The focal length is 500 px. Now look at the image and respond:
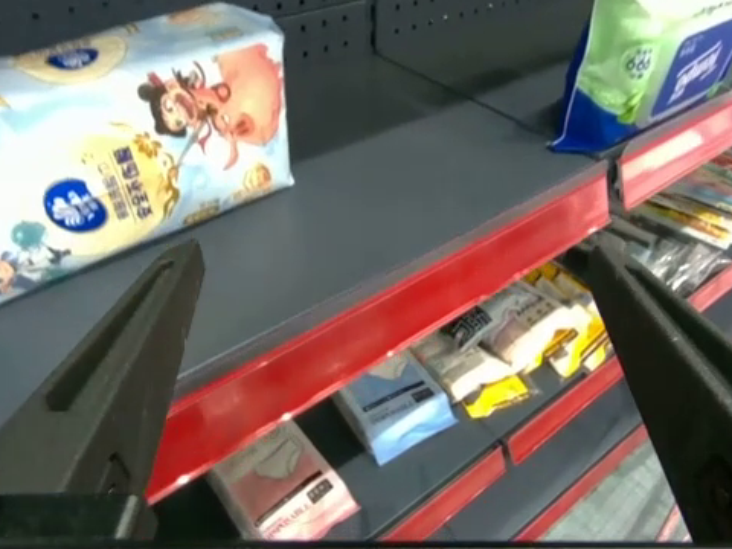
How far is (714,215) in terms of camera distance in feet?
3.064

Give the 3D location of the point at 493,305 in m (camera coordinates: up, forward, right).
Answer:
(-0.045, 0.701, 0.177)

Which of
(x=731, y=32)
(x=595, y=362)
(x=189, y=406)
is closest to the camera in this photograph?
(x=189, y=406)

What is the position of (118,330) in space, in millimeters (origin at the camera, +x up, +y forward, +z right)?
(-11, 101, -50)

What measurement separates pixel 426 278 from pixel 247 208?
0.425 feet

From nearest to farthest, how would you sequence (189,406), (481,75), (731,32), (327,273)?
(189,406) → (327,273) → (731,32) → (481,75)

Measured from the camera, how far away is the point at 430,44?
574 millimetres

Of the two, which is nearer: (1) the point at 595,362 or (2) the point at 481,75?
(2) the point at 481,75

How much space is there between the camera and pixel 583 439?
1.038 meters

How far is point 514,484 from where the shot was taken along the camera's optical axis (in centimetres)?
97.6

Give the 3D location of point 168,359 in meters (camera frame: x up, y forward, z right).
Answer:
(-0.019, 0.110, -0.043)

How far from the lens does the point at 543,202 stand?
1.127 feet

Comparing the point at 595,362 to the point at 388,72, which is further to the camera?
the point at 595,362

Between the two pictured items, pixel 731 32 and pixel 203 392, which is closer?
pixel 203 392

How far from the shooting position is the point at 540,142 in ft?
1.295

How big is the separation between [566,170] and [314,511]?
1.447 feet

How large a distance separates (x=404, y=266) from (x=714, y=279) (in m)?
0.784

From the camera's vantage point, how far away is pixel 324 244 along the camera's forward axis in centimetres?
30.6

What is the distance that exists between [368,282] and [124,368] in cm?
19.7

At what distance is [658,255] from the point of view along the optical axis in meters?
0.820

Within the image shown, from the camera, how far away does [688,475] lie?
0.093 metres

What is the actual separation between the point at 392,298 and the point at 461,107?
0.779ft

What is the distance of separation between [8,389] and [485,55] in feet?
1.699
